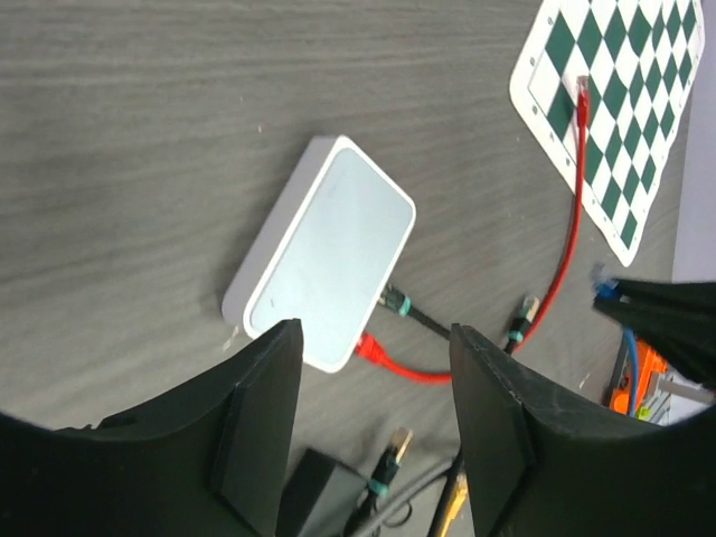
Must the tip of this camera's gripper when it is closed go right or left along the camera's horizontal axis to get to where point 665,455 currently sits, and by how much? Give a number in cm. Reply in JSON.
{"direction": "right", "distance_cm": 2.2}

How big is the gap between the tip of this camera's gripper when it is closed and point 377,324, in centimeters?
15.4

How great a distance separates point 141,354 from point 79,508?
0.583 feet

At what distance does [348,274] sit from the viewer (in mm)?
249

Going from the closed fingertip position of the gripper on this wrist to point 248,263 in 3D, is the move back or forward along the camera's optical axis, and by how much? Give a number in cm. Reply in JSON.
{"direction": "forward", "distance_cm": 8.2}

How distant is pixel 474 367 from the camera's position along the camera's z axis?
0.102 meters

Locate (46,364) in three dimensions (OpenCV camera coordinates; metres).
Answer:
(-0.118, 0.036, 0.188)

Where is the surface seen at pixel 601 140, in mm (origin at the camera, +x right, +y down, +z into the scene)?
(237, -125, 456)

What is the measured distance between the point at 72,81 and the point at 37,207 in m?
0.047

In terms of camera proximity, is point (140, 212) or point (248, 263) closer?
point (140, 212)

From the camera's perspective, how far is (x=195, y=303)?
222 millimetres

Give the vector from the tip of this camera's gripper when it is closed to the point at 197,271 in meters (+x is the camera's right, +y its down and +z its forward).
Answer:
(-0.076, -0.017, 0.071)

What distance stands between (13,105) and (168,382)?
123 millimetres

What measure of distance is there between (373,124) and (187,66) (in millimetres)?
105

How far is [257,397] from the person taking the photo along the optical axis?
95 millimetres

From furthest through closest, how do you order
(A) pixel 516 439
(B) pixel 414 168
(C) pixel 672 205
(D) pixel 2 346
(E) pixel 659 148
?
(C) pixel 672 205, (E) pixel 659 148, (B) pixel 414 168, (D) pixel 2 346, (A) pixel 516 439

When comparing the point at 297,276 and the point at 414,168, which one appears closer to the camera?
the point at 297,276

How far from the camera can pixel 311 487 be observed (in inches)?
10.43

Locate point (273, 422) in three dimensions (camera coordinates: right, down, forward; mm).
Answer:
(-19, 35, 110)

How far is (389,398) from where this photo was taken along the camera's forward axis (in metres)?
0.322

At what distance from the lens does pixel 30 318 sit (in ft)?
0.598

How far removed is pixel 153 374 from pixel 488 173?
10.04 inches

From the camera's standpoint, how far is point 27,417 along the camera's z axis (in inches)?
7.35

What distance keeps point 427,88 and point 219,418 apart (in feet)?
0.860

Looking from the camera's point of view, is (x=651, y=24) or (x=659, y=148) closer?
(x=651, y=24)

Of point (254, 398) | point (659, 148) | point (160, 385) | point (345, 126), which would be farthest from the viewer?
point (659, 148)

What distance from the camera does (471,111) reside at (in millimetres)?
324
